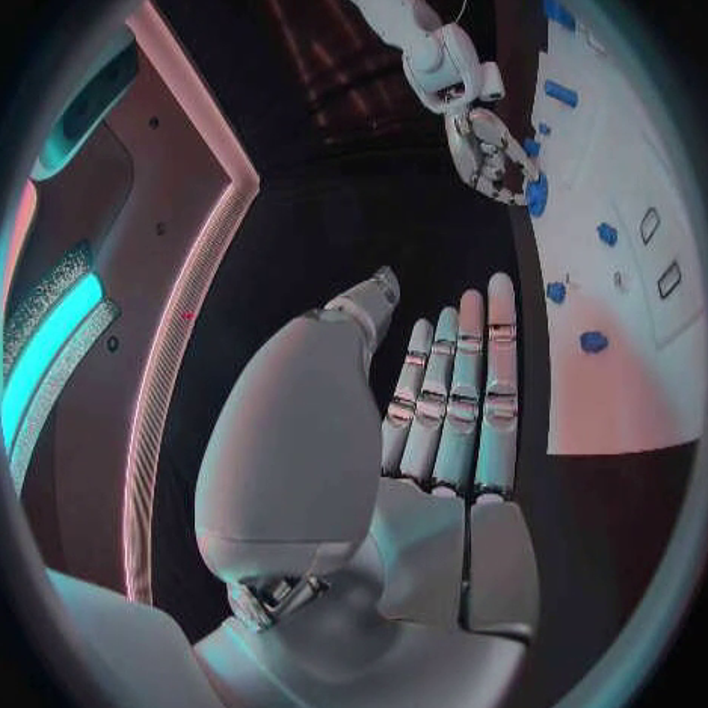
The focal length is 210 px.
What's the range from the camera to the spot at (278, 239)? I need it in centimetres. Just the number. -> 110.2
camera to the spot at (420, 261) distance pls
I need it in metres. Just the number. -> 0.708
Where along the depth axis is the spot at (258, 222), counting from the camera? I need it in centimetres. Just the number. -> 129.0
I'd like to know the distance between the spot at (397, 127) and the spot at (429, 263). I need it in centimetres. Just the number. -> 83.5
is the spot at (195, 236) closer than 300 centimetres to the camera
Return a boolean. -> true
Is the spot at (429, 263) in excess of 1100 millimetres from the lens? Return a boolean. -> false
